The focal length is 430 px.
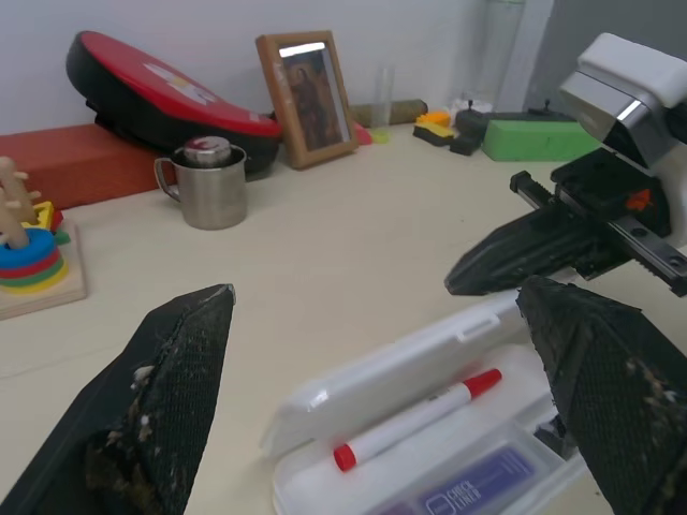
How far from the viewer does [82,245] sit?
425 millimetres

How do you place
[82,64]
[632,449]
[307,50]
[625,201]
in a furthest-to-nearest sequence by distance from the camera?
[307,50], [82,64], [625,201], [632,449]

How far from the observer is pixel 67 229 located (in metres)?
0.429

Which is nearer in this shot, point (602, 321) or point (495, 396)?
point (602, 321)

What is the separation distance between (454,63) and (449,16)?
3.67 inches

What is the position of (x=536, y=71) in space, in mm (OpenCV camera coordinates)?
(445, -436, 976)

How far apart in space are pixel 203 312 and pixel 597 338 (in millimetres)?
71

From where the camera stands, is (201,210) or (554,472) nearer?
(554,472)

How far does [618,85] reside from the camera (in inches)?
6.33

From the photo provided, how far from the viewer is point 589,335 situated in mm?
75

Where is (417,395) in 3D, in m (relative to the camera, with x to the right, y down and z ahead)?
(0.047, 0.088, 0.276)

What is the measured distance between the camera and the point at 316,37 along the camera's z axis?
63.1 centimetres

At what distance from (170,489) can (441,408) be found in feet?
0.776

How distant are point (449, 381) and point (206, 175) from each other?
1.005ft

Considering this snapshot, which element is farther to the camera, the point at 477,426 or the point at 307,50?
the point at 307,50

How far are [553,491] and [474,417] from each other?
5.8 centimetres

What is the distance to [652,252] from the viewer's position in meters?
0.184

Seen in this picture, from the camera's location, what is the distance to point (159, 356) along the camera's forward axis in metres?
0.066

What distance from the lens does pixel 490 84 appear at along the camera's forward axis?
0.855m

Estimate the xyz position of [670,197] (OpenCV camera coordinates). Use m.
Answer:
(0.156, -0.030, 0.201)

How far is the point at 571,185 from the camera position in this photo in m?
0.215

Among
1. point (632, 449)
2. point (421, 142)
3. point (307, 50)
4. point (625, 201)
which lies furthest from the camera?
point (421, 142)

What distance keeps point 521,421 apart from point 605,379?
233mm
